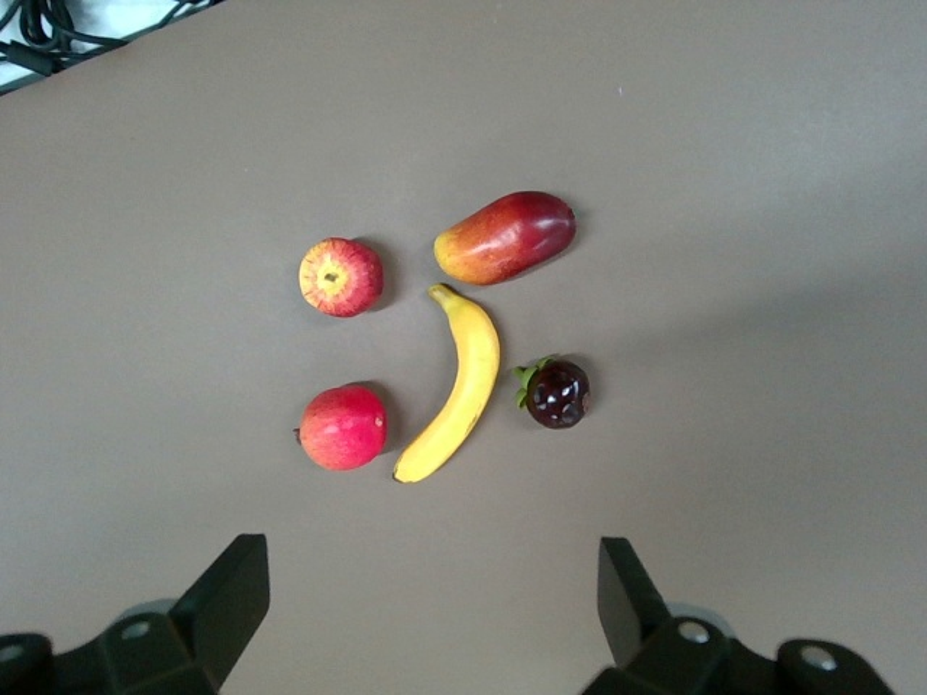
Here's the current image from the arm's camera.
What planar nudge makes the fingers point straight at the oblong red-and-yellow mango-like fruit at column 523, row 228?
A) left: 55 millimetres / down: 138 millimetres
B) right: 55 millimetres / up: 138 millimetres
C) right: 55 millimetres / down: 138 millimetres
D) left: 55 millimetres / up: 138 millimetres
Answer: B) right: 55 millimetres / up: 138 millimetres
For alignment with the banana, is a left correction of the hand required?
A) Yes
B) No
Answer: B) No
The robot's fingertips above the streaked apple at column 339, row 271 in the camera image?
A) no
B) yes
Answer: A) no
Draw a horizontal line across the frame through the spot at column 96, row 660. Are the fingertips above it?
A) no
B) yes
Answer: B) yes
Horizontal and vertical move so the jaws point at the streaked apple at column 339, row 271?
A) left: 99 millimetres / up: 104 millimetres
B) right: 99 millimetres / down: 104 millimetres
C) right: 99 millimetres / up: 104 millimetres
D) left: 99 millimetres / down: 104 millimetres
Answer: A) left: 99 millimetres / up: 104 millimetres
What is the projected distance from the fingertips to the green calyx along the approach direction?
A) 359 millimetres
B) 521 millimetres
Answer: A) 359 millimetres
